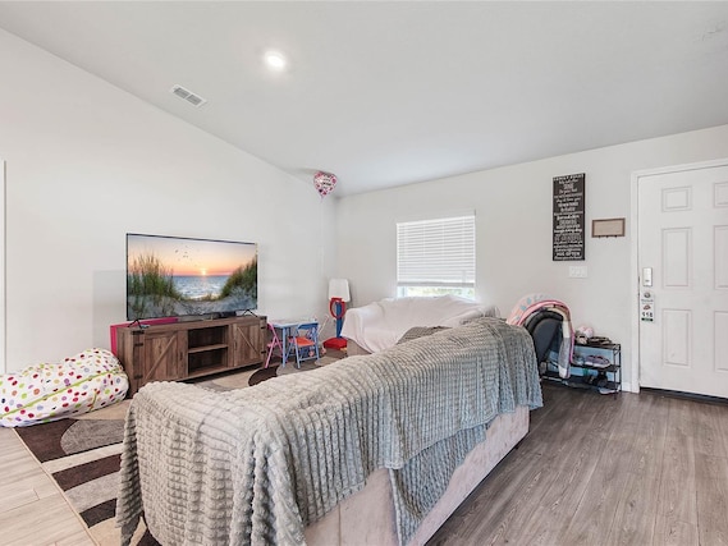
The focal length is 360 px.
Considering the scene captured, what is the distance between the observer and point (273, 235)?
194 inches

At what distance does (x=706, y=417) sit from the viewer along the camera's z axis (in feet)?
9.11

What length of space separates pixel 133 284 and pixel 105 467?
1780 millimetres

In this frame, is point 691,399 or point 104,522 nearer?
point 104,522

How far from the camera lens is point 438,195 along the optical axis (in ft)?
15.4

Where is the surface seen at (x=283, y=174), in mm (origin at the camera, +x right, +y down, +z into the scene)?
(-1131, -1391, 5049)

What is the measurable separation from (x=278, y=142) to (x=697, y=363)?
15.5 feet

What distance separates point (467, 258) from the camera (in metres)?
4.48

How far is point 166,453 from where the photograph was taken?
1.08 m

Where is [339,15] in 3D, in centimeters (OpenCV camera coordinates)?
(-16, -168, 234)

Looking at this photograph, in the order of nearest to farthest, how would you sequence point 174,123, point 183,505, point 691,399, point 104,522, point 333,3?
point 183,505, point 104,522, point 333,3, point 691,399, point 174,123

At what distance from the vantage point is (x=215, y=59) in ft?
9.63

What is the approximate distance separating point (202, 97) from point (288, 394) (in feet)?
11.5

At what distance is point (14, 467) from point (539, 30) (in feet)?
13.6

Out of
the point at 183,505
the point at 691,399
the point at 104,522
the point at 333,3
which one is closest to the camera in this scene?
the point at 183,505

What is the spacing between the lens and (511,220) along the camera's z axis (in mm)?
4100

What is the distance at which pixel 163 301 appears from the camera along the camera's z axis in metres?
3.62

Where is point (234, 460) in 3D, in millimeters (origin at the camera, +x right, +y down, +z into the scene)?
(-325, 473, 904)

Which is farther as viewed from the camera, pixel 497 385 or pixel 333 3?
pixel 333 3

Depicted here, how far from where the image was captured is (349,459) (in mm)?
1051

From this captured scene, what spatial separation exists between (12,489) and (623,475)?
3.36 metres

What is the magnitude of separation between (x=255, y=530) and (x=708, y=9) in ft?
10.5

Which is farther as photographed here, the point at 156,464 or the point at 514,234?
the point at 514,234
